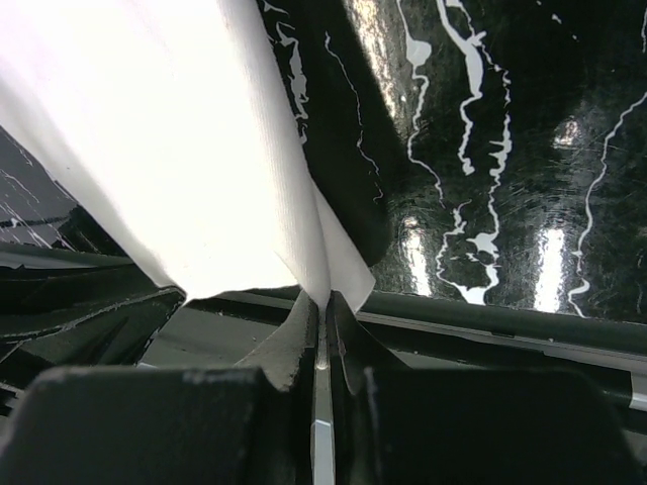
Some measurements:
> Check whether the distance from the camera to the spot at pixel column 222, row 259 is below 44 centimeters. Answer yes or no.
yes
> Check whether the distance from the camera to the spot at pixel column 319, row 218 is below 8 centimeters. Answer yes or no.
no
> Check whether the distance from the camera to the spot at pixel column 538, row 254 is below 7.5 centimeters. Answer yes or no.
no
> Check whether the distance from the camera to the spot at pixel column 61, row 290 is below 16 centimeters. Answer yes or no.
no
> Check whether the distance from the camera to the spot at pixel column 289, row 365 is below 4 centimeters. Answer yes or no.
no
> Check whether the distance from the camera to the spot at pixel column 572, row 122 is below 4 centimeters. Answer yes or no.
no
